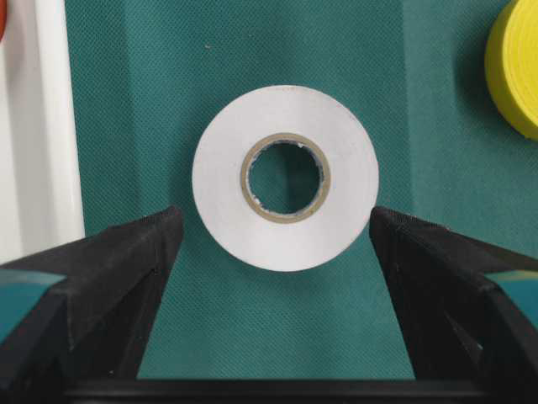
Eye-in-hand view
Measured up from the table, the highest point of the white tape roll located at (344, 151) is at 0.02 m.
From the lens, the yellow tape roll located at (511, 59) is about 0.21 m away.
